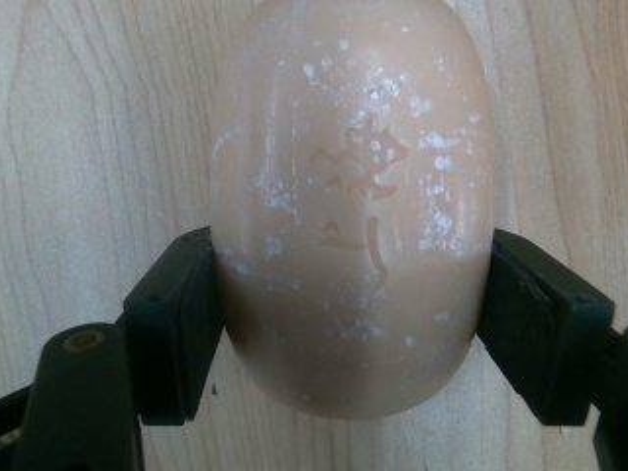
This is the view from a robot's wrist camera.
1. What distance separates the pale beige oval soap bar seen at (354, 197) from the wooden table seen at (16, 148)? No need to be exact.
Best guess: 0.09 metres.
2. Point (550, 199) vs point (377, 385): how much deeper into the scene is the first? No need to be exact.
0.03 metres farther.
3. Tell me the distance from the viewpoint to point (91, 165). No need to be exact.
Point (91, 165) sits about 0.10 metres away.
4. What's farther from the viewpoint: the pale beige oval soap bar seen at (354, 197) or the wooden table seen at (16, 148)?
The wooden table is more distant.
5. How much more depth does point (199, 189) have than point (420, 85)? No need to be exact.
Roughly 0.04 metres.
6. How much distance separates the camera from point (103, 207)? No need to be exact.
It's about 0.10 metres away.
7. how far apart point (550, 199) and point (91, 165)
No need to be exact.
Just about 0.11 metres.
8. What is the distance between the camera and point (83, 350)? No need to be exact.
It's 0.06 metres away.
